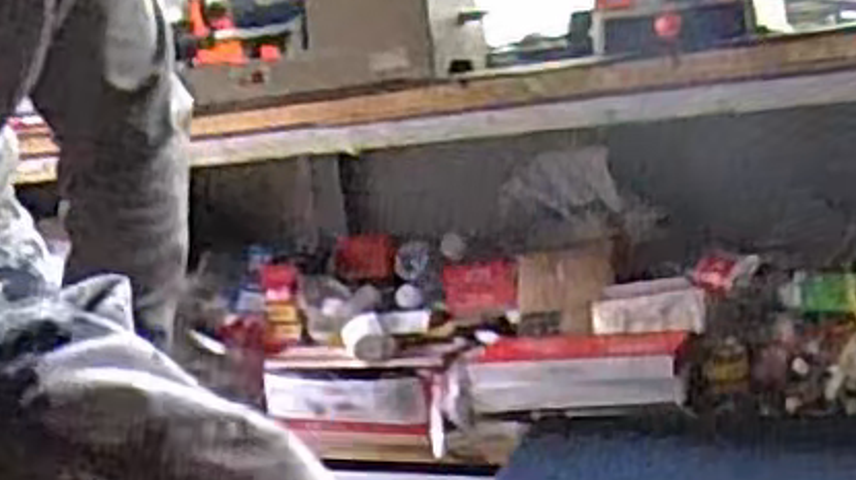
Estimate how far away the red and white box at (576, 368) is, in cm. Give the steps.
Opposite edges: (469, 378), (675, 367)
Actual size ≈ 22.8 cm
Apparent size = √((675 - 469)² + (378 - 367)²) = 206 px
Focal length ≈ 1280 px
Depth = focal length · actual size / apparent size = 1280 · 22.8 / 206 = 141.7 cm
